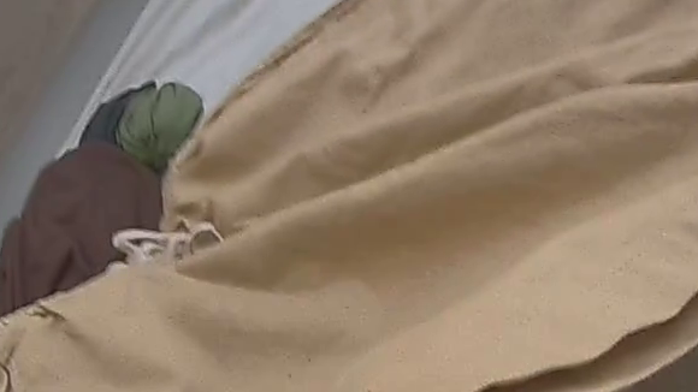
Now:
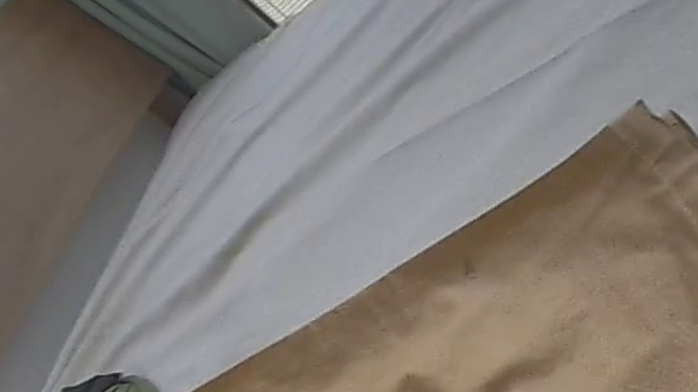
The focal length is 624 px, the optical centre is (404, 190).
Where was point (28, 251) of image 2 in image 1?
[58, 15]
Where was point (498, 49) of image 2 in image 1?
out of view
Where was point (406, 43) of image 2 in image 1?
out of view
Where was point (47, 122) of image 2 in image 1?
out of view
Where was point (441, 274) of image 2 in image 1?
out of view
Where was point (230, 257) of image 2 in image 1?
out of view
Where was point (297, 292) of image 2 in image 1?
out of view
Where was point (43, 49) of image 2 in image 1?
out of view
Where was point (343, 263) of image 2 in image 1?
out of view
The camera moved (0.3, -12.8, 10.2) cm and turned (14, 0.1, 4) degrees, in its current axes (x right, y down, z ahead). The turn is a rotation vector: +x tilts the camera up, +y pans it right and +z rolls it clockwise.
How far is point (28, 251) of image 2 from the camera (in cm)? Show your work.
Match in image 1: (58, 15)
Lens distortion: too large to triangulate
Depth: about 102.7 cm
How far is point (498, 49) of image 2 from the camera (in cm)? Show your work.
Match in image 1: out of view, so can't triangulate
Depth: about 50.7 cm
